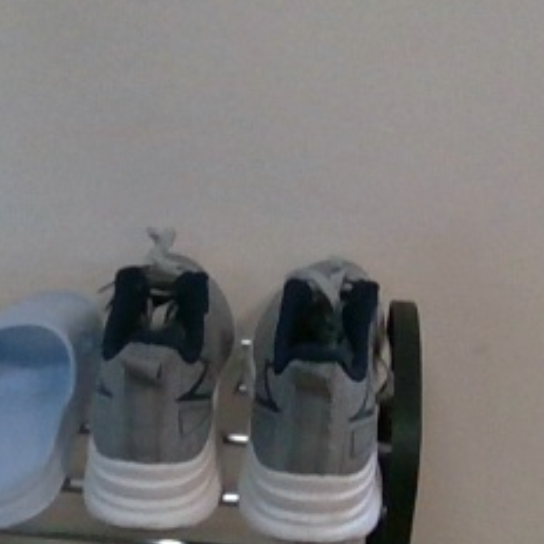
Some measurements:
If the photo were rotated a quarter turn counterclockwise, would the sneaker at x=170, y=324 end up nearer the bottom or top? bottom
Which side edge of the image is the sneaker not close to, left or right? right
